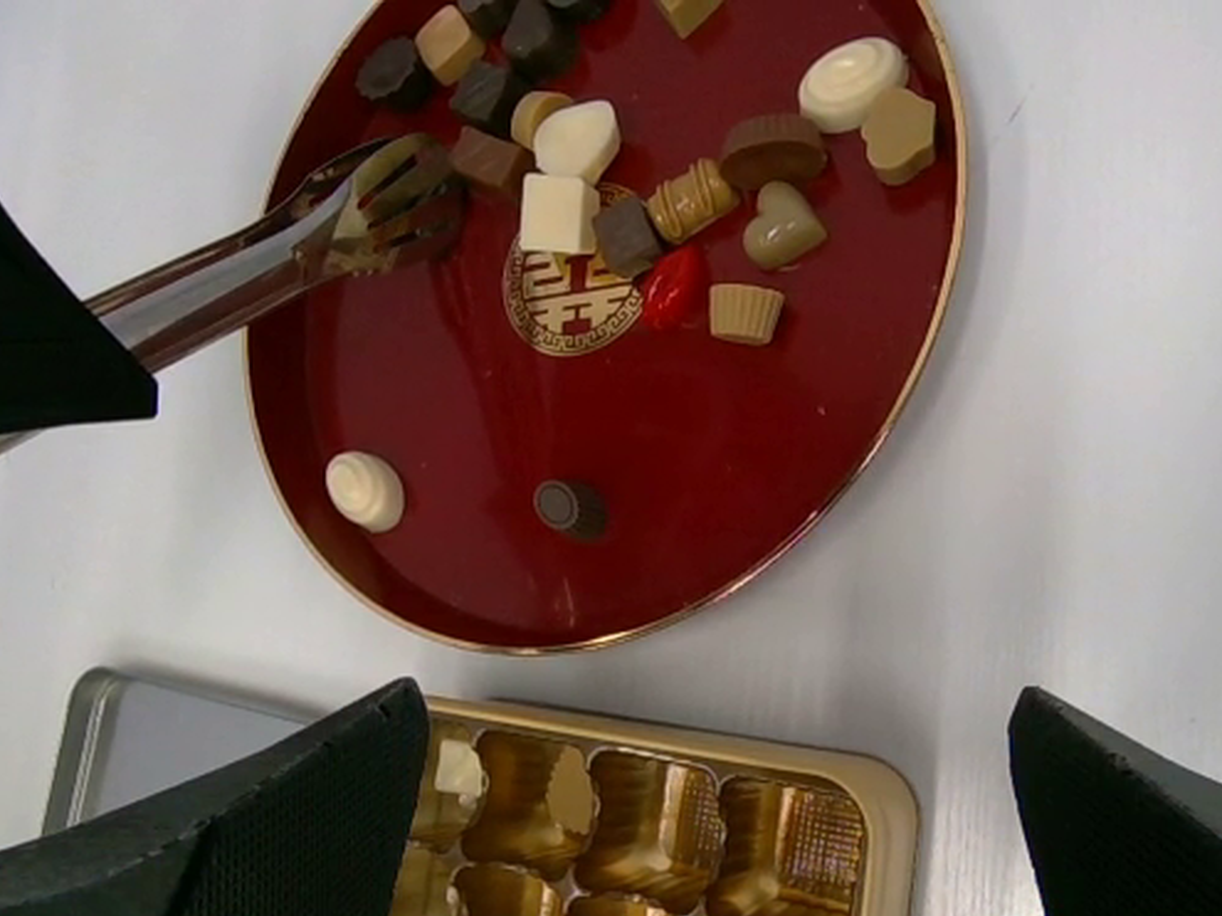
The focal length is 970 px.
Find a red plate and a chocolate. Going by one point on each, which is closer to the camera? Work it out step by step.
Red plate: at (719, 445), depth ≈ 34.1 cm
Chocolate: at (396, 80), depth ≈ 40.0 cm
Compare the depths: 34.1 < 40.0
Answer: red plate
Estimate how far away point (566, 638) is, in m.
0.340
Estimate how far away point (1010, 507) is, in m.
0.304
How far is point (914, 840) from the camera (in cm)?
29.4
